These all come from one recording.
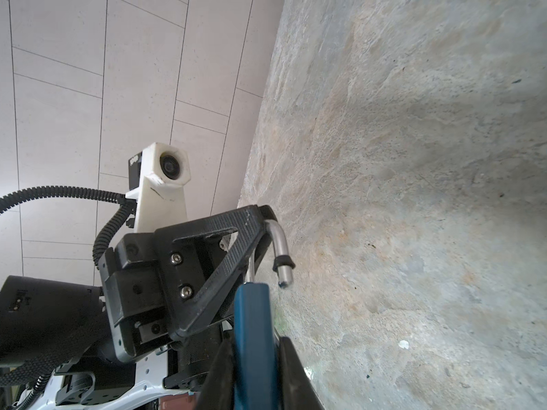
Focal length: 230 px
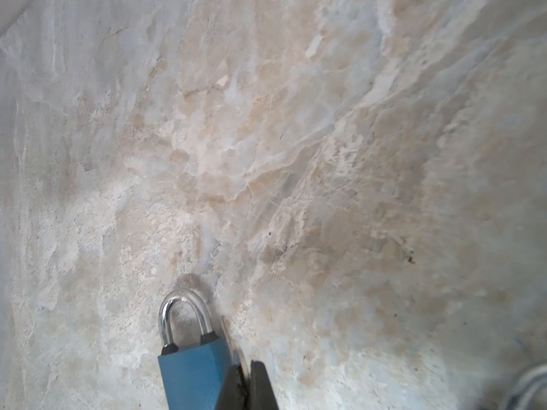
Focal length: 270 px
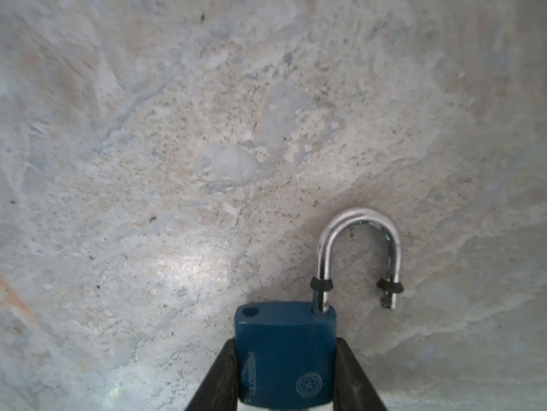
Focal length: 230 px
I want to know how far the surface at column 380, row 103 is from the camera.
3.1 inches.
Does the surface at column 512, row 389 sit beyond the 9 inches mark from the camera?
No.
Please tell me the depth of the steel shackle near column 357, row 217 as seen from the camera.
Depth: 3.1 inches.
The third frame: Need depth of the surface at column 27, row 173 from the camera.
It's 3.5 inches away.
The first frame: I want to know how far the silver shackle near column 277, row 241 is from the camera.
About 4.6 inches from the camera.
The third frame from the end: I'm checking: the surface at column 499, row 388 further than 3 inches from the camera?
Yes.
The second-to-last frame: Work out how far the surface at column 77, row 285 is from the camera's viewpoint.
The camera is 8.2 inches from the surface at column 77, row 285.
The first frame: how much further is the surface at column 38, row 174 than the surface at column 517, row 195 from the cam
9.8 inches, approximately.
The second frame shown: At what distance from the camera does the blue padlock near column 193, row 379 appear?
Approximately 5.3 inches.
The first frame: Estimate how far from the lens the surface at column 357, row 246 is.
10.0 inches from the camera.
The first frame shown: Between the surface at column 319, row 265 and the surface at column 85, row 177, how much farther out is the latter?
I'd say 5.9 inches.
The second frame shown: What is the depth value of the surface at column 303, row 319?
Approximately 5.2 inches.
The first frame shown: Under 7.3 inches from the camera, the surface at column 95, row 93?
No.
